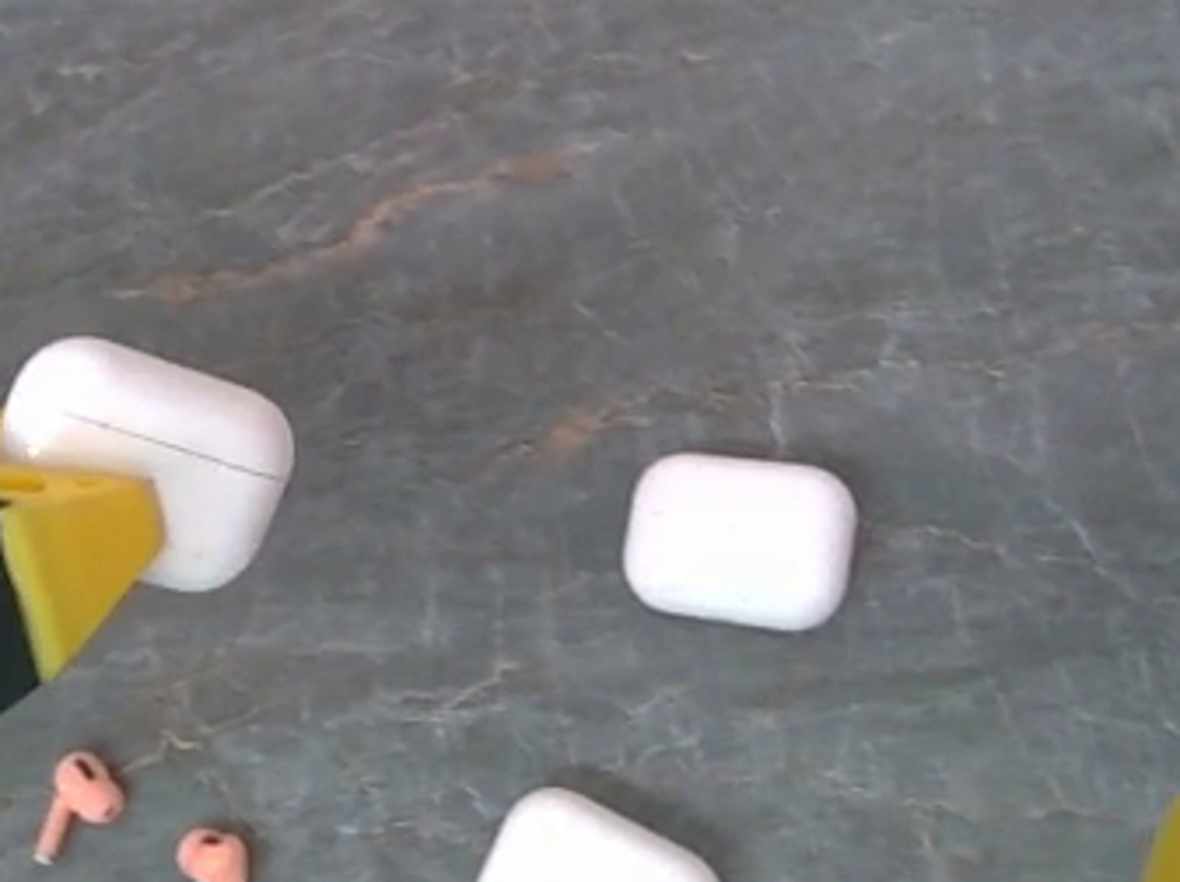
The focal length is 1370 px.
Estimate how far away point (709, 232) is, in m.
0.429
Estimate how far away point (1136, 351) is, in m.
0.367
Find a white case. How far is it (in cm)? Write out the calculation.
Position in the image: (106, 407)
Opposite edges: (3, 407), (270, 514)
Size in the image = √((270 − 3)² + (514 − 407)²) = 288 px
Real size ≈ 5.8 cm
Distance = focal length × real size ÷ size in the image = 1370 × 5.8 ÷ 288 = 27.6 cm
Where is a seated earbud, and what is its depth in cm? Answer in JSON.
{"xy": [215, 855], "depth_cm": 37.7}
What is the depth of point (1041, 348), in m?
0.377
